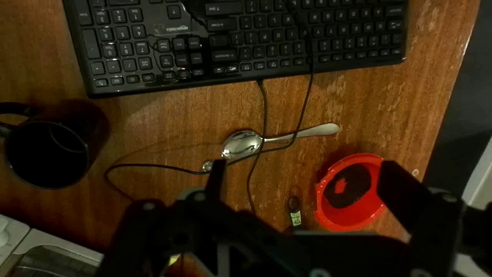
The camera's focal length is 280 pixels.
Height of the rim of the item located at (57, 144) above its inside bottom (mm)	78
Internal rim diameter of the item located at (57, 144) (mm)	80
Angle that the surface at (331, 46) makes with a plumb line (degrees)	88
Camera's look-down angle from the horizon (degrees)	65
